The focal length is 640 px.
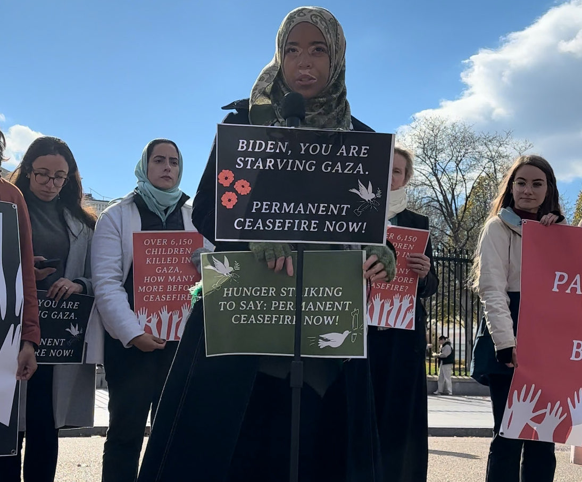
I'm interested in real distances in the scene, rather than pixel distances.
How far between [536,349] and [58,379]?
269 centimetres

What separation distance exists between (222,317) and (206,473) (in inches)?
20.1

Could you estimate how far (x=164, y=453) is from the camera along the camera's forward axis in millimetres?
2089

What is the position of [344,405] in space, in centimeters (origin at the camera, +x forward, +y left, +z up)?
(218, -18, -56)

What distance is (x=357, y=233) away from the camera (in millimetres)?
2118

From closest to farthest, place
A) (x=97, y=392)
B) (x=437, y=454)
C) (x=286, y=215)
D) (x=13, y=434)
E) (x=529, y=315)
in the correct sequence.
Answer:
(x=286, y=215)
(x=13, y=434)
(x=529, y=315)
(x=437, y=454)
(x=97, y=392)

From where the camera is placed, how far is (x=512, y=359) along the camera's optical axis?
3460 millimetres

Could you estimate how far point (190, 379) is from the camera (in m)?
2.15

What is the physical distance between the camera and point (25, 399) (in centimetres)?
347

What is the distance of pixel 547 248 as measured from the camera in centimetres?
361

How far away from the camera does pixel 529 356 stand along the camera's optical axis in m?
3.47

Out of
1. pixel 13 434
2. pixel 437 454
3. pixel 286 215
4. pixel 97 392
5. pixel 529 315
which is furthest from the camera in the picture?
pixel 97 392

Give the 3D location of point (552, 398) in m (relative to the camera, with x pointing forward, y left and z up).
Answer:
(3.45, -1.41, -0.85)

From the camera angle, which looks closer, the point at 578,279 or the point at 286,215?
the point at 286,215

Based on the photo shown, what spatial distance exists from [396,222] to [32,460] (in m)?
2.59

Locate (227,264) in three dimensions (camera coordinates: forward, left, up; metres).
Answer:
(2.18, 0.22, -0.08)

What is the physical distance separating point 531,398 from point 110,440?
7.63 ft

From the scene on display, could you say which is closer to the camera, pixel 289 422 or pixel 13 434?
pixel 289 422

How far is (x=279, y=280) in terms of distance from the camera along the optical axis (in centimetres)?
217

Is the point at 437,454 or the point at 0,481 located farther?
the point at 437,454

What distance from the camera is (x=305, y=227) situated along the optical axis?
209 centimetres

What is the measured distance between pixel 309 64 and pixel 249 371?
1129 millimetres

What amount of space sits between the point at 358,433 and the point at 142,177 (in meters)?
2.44
